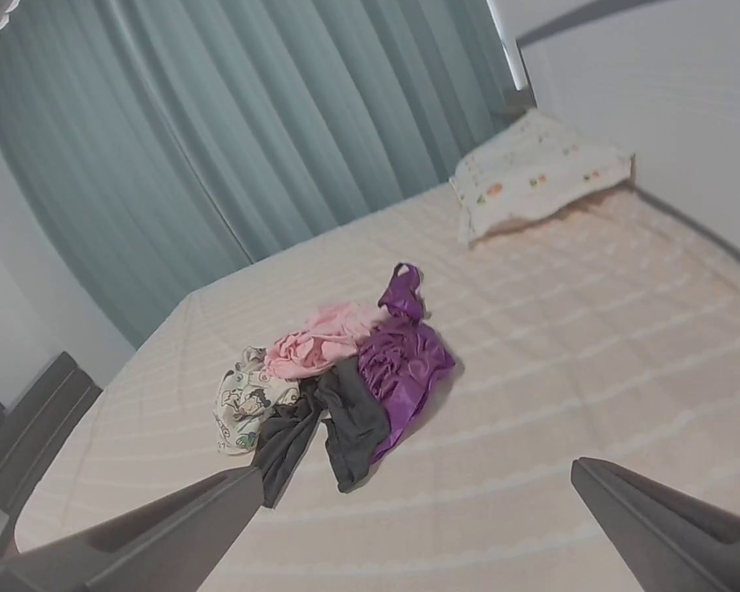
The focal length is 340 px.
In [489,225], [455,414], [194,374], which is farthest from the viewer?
[194,374]

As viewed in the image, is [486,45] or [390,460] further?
[486,45]

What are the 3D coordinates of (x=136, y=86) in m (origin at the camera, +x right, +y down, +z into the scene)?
(-1.345, -1.169, 1.550)

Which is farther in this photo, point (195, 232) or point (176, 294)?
point (176, 294)

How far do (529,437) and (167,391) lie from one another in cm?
99.1

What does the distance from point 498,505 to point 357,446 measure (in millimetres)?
208

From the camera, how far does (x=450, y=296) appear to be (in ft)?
2.201

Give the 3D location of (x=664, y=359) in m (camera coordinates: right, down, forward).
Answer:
(0.370, 0.080, 0.333)

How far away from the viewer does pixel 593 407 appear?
0.343 meters

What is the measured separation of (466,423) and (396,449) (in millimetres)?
102

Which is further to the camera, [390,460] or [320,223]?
[320,223]

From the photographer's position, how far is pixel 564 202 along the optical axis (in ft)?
2.252

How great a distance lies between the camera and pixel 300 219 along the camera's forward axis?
1896 mm

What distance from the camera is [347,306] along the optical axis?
80.6cm

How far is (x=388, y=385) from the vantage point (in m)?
0.479

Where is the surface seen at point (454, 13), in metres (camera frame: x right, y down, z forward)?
(0.357, -1.301, 1.257)

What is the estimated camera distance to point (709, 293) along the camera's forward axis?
0.357 metres

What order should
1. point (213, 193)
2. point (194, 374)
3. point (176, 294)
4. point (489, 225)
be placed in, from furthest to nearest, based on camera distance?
point (176, 294)
point (213, 193)
point (194, 374)
point (489, 225)

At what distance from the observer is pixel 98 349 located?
241.6 cm

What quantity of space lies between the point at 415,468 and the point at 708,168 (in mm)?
643

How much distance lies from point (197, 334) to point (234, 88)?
4.060 feet

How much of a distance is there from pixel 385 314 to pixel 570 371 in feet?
1.074

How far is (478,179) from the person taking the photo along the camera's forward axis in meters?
0.956
